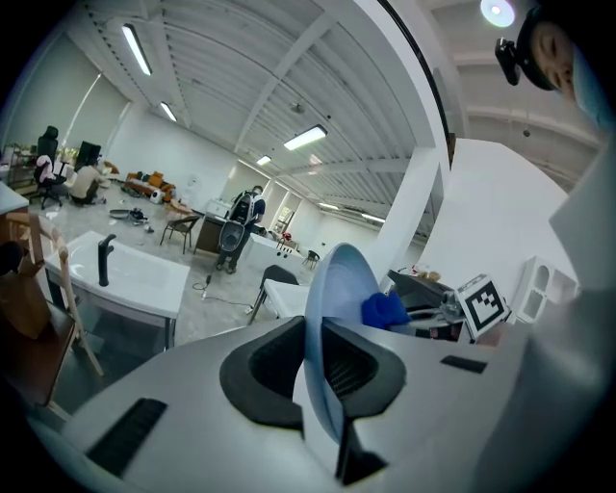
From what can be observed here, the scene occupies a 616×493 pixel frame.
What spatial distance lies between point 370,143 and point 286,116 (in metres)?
1.513

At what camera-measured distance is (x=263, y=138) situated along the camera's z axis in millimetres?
3127

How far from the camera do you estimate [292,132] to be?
97.18 inches

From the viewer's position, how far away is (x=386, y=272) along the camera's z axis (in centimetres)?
112.3

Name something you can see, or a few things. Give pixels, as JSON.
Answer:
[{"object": "plate", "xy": [338, 289]}]

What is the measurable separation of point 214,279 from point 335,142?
3021 millimetres

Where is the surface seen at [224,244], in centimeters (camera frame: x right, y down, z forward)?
(-121.9, -2.7, 194.7)

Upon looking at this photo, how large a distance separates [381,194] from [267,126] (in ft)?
10.138

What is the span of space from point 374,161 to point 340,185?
1906 millimetres

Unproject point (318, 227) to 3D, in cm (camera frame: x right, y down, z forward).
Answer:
(35.1, -66.7, 525.1)

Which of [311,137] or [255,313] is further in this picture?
[311,137]

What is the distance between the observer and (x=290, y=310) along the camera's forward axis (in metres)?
0.892

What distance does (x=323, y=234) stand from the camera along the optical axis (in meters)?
5.121

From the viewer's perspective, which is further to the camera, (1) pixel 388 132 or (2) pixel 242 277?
(2) pixel 242 277

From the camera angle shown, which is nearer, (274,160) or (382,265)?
(382,265)

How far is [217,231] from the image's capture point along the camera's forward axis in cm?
231.1

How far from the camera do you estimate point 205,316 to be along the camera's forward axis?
1.266 meters

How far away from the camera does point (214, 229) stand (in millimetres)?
2271
